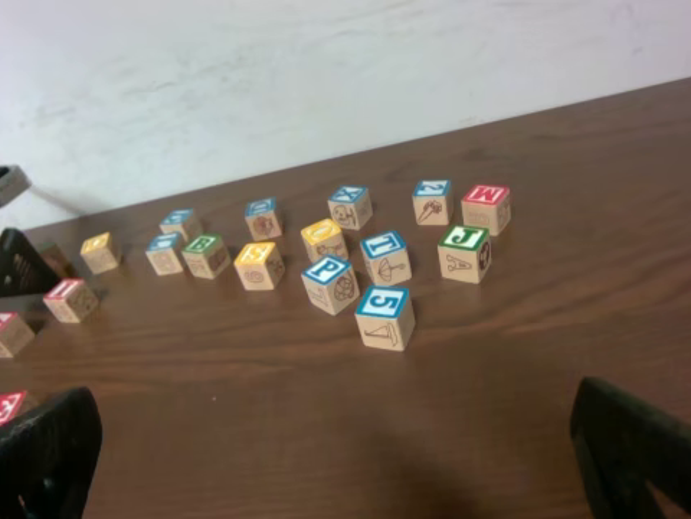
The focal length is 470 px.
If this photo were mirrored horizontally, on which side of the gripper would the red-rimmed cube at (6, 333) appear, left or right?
right
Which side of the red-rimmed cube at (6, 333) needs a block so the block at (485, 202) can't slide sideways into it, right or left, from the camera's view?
right
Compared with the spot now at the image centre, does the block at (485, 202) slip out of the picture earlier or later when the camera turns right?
later
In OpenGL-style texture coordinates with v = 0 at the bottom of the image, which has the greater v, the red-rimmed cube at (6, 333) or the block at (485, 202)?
the block
